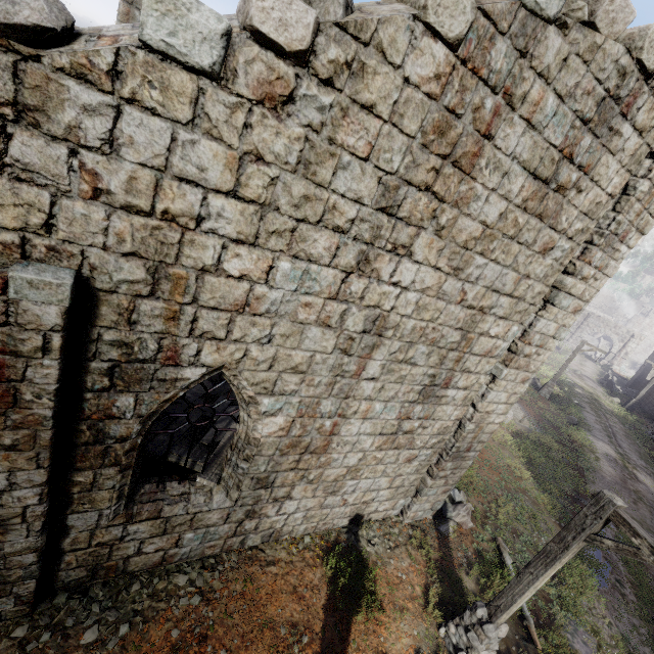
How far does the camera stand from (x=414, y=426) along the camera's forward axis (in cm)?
771

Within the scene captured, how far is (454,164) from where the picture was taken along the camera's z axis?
15.2 feet

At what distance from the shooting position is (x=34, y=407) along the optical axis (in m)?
3.63

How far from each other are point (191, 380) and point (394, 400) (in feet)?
13.5

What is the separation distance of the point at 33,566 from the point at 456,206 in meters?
8.24

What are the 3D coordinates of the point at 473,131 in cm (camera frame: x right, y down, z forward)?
(201, -268, 448)

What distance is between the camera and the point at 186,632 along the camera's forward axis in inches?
227

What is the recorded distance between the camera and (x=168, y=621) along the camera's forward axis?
5.80m

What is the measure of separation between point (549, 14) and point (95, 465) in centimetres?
848

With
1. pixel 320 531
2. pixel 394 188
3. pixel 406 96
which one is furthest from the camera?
pixel 320 531

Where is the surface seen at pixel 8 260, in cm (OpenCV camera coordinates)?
(-307, -65, 315)

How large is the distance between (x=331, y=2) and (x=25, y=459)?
602cm

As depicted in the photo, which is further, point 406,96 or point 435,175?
point 435,175

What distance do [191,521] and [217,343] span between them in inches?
157

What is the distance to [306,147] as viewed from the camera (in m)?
3.73

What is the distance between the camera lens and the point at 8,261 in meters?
3.16

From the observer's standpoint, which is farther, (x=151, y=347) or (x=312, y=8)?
(x=151, y=347)

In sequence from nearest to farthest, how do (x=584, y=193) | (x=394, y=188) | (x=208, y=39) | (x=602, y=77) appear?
1. (x=208, y=39)
2. (x=394, y=188)
3. (x=602, y=77)
4. (x=584, y=193)

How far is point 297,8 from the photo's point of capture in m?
3.04

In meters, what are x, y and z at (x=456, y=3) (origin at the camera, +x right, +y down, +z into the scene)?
(1.40, -3.51, 3.55)

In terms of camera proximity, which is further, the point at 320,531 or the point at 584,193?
the point at 320,531

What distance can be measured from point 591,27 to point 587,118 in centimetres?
116

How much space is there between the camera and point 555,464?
15492mm
